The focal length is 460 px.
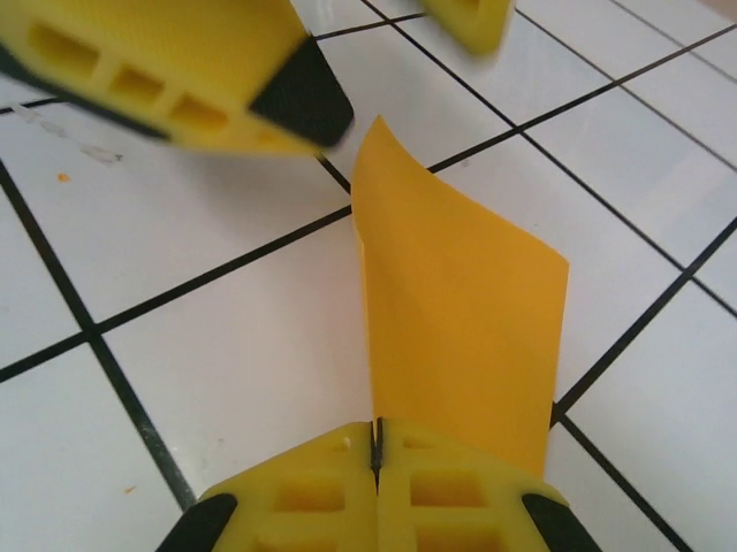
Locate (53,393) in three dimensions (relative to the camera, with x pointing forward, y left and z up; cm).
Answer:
(11.7, 8.1, -2.9)

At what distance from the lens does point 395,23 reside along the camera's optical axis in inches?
10.06

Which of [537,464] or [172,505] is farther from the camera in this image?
[537,464]

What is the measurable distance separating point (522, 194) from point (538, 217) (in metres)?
0.013

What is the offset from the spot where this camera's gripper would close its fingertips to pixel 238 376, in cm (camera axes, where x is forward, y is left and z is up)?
(3.6, 3.9, 0.7)

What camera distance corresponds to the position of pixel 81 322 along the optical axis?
12.8cm

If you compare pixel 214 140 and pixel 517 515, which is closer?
pixel 517 515

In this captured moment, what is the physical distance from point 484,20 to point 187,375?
0.111m

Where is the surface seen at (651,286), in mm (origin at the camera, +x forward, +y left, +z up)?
(183, -115, -2)

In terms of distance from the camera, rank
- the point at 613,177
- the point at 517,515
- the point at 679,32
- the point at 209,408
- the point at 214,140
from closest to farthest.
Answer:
1. the point at 517,515
2. the point at 214,140
3. the point at 209,408
4. the point at 613,177
5. the point at 679,32

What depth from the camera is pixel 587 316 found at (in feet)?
0.549

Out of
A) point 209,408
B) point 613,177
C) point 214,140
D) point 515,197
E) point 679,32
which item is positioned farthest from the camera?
point 679,32

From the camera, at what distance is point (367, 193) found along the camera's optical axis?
0.570 ft

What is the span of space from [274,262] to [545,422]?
10.0 cm

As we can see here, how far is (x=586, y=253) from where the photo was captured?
0.185 m

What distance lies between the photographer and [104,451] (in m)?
0.112

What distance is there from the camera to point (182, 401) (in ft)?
0.400

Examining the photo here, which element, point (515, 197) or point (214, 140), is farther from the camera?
point (515, 197)

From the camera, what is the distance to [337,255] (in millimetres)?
159

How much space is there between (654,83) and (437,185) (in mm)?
197

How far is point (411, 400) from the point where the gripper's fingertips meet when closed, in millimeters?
43

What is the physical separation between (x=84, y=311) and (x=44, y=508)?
5.2 cm

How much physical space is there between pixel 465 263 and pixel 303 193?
0.066m

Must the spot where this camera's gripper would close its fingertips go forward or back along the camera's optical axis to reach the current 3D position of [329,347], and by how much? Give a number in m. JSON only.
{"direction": "forward", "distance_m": 0.047}

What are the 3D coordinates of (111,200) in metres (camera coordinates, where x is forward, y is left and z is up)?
(0.152, 0.087, 0.027)

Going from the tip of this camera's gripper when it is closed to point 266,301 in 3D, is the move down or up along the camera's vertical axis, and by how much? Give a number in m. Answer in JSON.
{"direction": "up", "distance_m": 0.028}

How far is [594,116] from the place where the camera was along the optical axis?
9.62 inches
